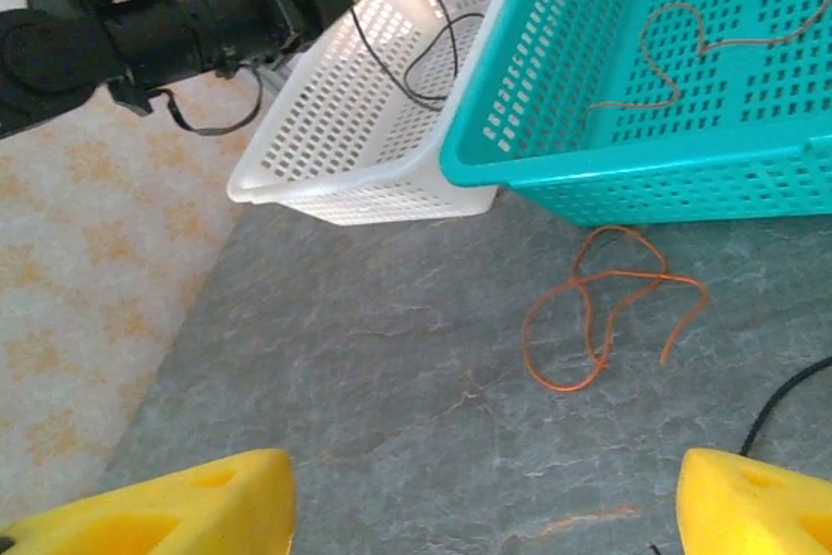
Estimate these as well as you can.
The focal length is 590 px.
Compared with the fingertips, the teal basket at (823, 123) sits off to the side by thirteen centimetres to the right.
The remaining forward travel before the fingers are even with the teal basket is fifteen centimetres.
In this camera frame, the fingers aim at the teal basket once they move up.
